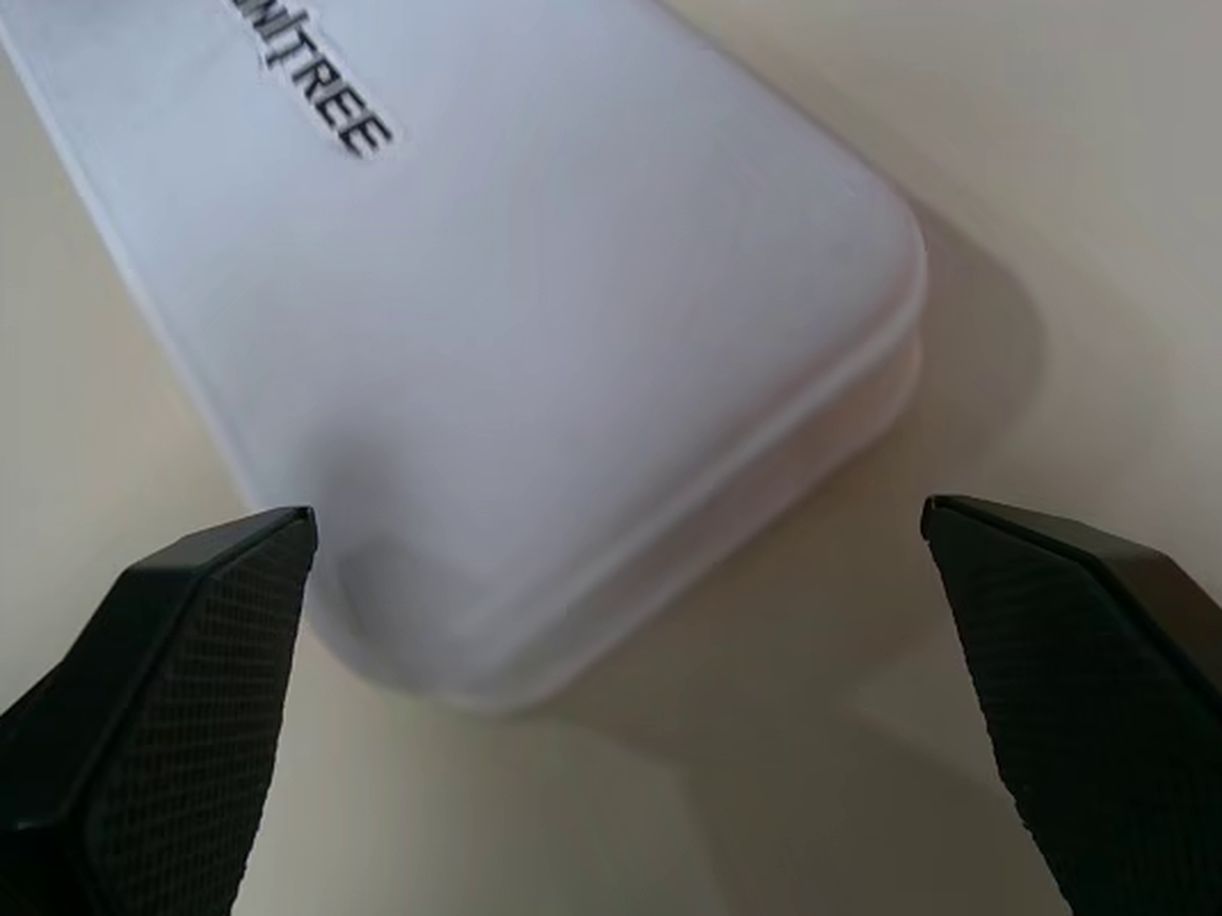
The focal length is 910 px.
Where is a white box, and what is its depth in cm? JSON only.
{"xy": [544, 304], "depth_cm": 10.9}
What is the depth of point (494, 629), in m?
0.097
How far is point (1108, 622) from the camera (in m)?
0.069
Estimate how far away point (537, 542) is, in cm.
9.8
